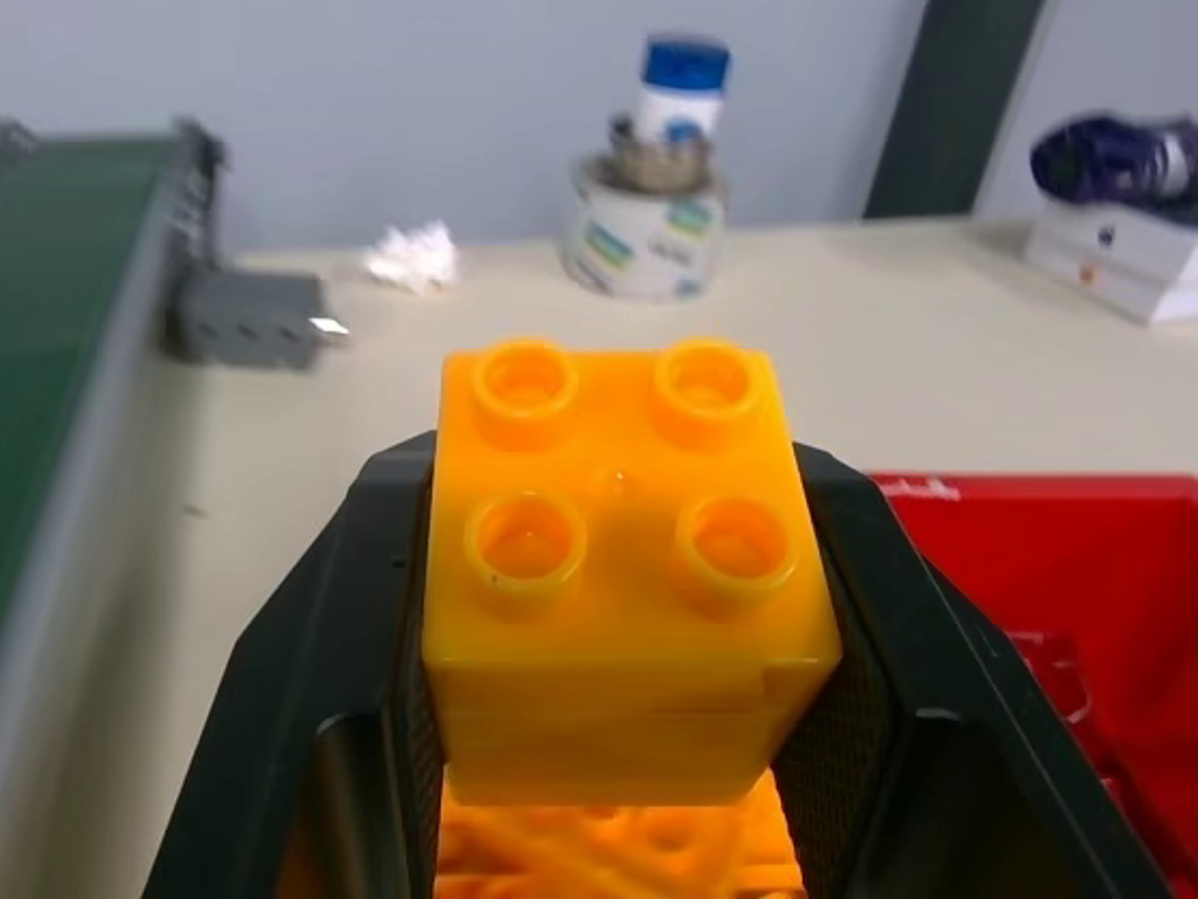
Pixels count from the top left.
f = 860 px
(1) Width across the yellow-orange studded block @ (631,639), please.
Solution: 3.1 centimeters
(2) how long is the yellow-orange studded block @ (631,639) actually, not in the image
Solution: 4.4 centimeters
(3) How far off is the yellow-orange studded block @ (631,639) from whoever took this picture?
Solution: 6.3 centimeters
